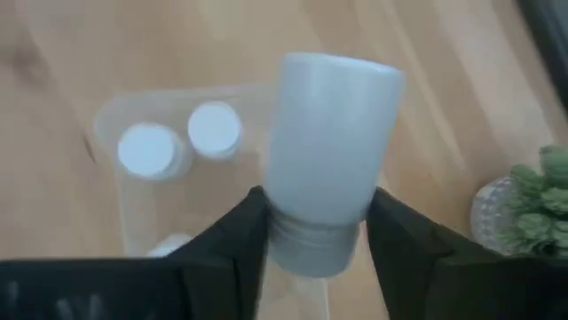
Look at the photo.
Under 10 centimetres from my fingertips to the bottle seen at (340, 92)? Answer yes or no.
yes

